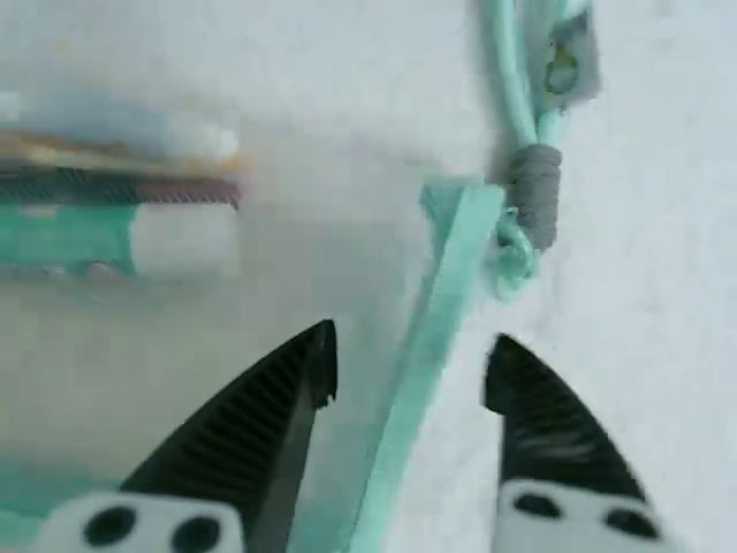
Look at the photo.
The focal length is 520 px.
Seen from the camera, point (415, 239) lies at a depth of eighteen centimetres.
Point (621, 502) lies at roughly eight centimetres from the camera.
Measured from the camera, point (10, 493) is fifteen centimetres away.
Seen from the camera, point (285, 70) lies at a depth of seventeen centimetres.
